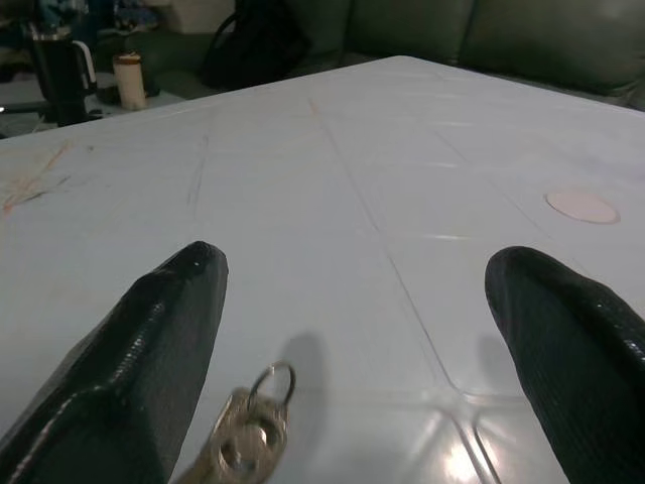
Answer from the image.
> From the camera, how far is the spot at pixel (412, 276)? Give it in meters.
0.216 meters
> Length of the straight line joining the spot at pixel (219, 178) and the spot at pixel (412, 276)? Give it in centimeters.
15.7 centimeters
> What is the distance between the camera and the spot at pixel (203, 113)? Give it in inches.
16.3 inches
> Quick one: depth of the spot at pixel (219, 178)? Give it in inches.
11.5 inches
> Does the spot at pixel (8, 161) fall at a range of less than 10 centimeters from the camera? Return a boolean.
false
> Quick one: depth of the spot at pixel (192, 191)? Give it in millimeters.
276 millimeters
